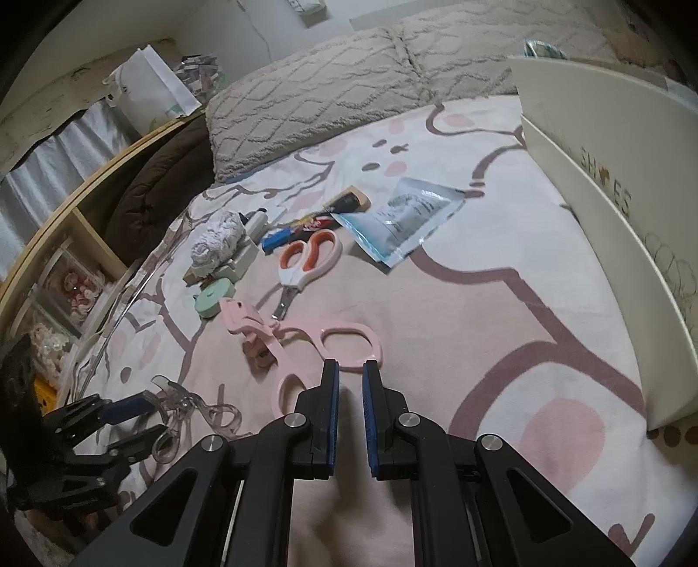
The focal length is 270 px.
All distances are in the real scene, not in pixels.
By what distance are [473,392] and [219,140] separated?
0.893m

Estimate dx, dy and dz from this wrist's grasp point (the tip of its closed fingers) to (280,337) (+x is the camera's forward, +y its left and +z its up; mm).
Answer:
(47, 49, 11)

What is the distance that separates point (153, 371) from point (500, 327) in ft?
0.987

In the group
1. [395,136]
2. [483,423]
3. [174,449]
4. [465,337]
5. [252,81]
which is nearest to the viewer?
[483,423]

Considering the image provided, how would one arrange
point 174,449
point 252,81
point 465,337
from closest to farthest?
point 465,337 → point 174,449 → point 252,81

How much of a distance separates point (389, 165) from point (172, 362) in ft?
1.080

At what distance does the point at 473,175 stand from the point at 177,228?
0.543m

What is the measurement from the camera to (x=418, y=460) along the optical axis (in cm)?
6.2

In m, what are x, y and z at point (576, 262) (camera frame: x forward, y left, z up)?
(0.119, -0.135, 0.022)

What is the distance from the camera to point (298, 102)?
56.3cm

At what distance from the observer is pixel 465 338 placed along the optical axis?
122 millimetres

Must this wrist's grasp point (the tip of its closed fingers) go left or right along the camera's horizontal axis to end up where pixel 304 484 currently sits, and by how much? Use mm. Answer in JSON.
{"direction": "left", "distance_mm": 24}

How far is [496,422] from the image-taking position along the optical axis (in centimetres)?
9.0

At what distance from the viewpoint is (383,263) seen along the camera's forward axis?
18.6 centimetres

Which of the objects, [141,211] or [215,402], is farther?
[141,211]

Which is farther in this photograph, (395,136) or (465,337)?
(395,136)

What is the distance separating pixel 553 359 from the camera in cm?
9.3

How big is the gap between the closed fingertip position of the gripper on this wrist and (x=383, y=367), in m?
0.016

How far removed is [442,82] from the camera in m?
0.475

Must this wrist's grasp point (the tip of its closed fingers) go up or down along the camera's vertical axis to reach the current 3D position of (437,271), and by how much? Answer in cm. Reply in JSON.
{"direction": "up", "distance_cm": 5.4}

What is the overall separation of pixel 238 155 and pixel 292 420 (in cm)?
79.2

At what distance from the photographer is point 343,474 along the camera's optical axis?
0.338ft

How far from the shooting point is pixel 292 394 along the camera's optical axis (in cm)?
14.4

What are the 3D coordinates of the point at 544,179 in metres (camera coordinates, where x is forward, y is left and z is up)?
(0.177, -0.173, 0.108)

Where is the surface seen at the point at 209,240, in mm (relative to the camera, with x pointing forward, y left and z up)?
(257, 154, 64)

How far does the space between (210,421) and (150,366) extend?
5.41 inches

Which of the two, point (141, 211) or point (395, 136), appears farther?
point (141, 211)
